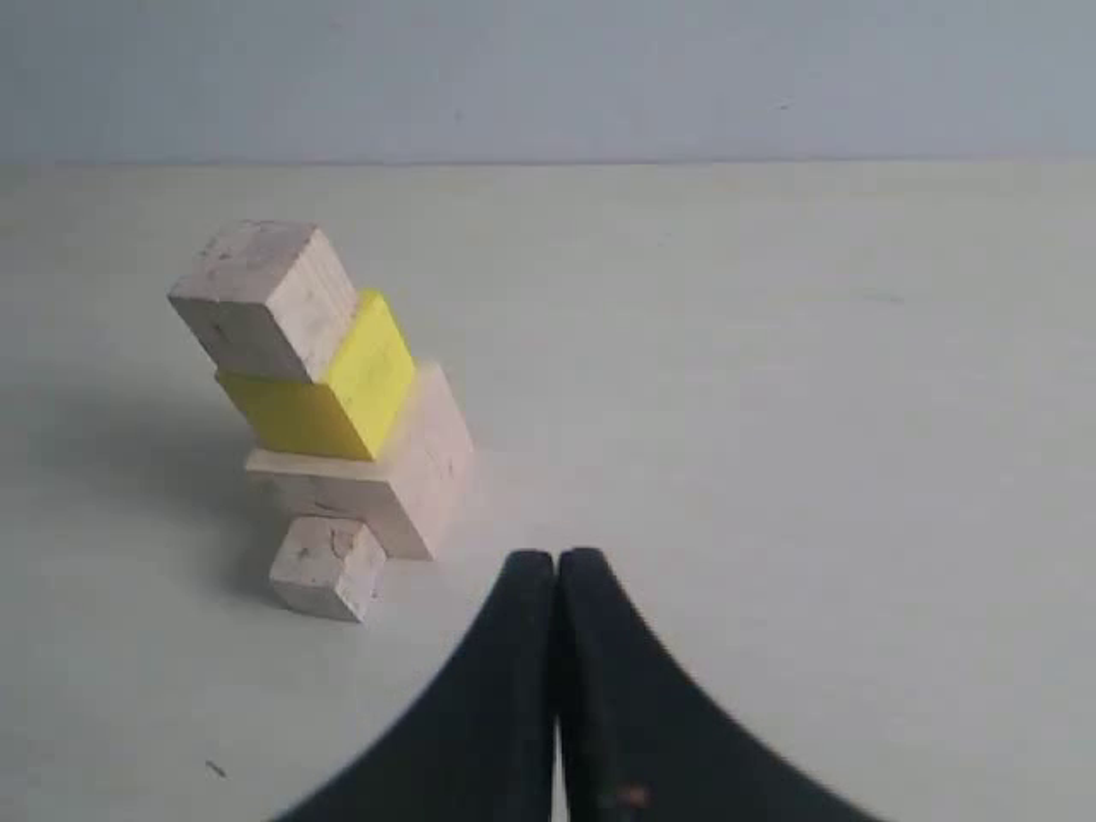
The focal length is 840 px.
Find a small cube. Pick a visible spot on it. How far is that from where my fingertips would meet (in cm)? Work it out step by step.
Where the fingertips would meet: at (556, 614), depth ~ 12.0 cm
Small cube: at (329, 560), depth ~ 43.0 cm
Ahead = object depth - fingertip depth = 43.0 - 12.0 = 31.0 cm
Right of the fingertips ~ -11.1 cm
Down from the fingertips ~ 5.9 cm
Total distance = sqrt(ahead**2 + right**2 + down**2) = sqrt(31.0**2 + (-11.1)**2 + 5.9**2) = 33.5 cm
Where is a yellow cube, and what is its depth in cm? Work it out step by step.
Pixel: (339, 415)
Opposite edges: (258, 436), (408, 353)
Apparent span = sqrt((408 - 258)**2 + (436 - 353)**2) = 171 px
True span ~ 8.3 cm
Distance from the camera = focal length * true span / apparent span = 840 * 8.3 / 171 = 40.8 cm
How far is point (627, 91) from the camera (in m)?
0.61
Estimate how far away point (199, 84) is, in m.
0.72
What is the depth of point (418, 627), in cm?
43.6
